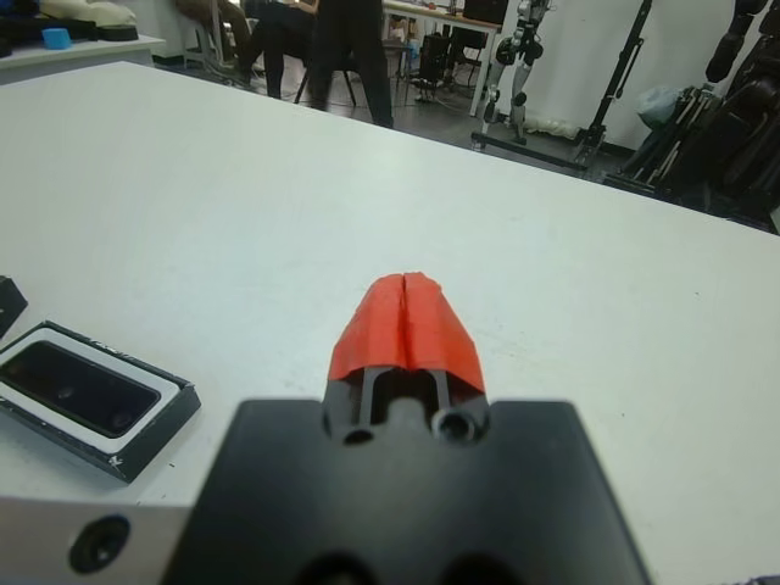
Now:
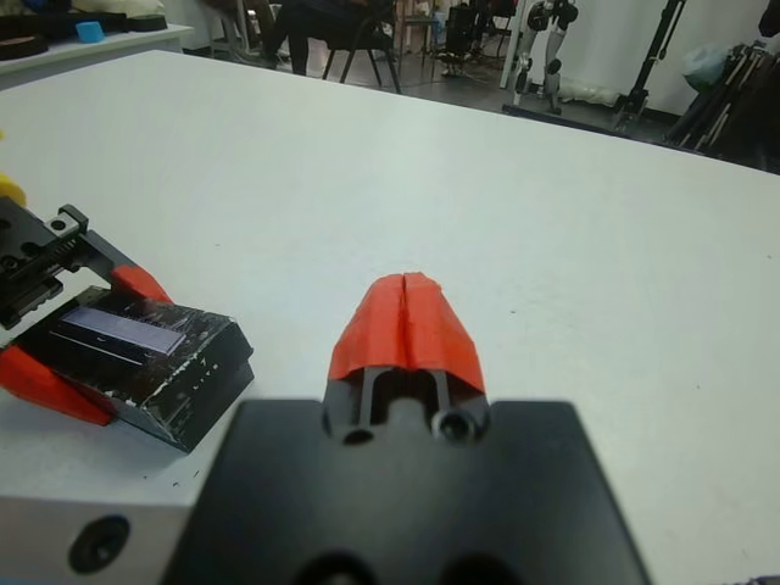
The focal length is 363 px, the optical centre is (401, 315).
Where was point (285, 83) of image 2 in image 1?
[258, 105]
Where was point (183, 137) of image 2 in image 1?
[149, 155]
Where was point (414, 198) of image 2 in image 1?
[382, 228]
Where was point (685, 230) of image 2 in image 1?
[631, 268]
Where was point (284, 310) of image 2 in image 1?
[247, 340]
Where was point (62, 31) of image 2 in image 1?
[28, 35]
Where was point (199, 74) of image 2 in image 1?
[169, 90]
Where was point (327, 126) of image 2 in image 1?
[298, 151]
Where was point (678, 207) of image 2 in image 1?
[625, 246]
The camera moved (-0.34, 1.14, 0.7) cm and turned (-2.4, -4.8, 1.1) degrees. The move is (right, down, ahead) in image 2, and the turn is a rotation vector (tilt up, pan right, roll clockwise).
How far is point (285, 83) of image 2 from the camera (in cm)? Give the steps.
Match in image 1: (258, 105)
Lens distortion: small
With the camera's turn undone = (258, 105) rotated by (2.4, 4.8, -1.1) degrees = (285, 93)
Parallax in y = 93 − 83 = 10 px
Pixels from centre = 93 − 315 = -222 px
Depth = (focal length × move down − pixels from centre × move ahead) / parallax = (363 × 1.14 − (-222) × 0.7) / 10 = (413.82 − (-155.4)) / 10 = 569.22 / 10 = 56.9 cm
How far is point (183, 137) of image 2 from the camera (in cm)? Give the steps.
Match in image 1: (149, 155)
Lens distortion: small
With the camera's turn undone = (149, 155) rotated by (2.4, 4.8, -1.1) degrees = (185, 150)
Parallax in y = 150 − 137 = 13 px
Pixels from centre = 150 − 315 = -165 px
Depth = (focal length × move down − pixels from centre × move ahead) / parallax = (363 × 1.14 − (-165) × 0.7) / 13 = (413.82 − (-115.5)) / 13 = 529.32 / 13 = 40.7 cm
